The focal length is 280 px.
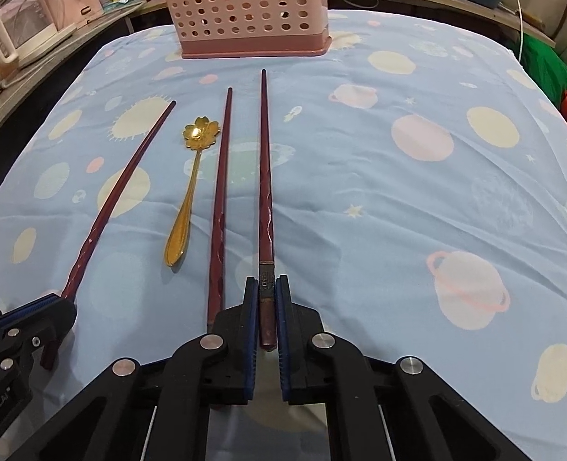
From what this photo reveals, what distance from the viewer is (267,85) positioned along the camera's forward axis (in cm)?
22.8

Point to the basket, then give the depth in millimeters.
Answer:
(248,0), 217 millimeters

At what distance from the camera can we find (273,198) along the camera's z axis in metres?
0.16

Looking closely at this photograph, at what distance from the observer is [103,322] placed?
128mm

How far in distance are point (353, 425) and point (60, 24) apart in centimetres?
85.8

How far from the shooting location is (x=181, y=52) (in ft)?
1.02

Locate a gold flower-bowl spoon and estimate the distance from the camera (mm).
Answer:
(189, 202), 165 mm

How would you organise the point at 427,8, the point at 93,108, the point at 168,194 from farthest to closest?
the point at 427,8, the point at 93,108, the point at 168,194

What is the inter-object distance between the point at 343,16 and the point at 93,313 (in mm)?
464

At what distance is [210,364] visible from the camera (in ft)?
0.24

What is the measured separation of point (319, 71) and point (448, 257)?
200mm

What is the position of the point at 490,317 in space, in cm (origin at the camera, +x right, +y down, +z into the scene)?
(10.4, 4.5, 11.0)

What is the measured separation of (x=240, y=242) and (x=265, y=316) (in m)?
0.05

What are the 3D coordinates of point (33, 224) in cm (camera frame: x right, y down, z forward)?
(-21.4, -0.1, 17.3)

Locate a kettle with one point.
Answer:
(33, 23)

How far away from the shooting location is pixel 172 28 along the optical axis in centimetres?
38.8

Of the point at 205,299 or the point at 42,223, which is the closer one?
the point at 205,299

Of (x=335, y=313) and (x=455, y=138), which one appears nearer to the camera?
(x=335, y=313)

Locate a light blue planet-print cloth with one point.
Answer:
(427, 207)

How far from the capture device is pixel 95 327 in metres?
0.13

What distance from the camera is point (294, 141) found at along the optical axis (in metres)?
0.18
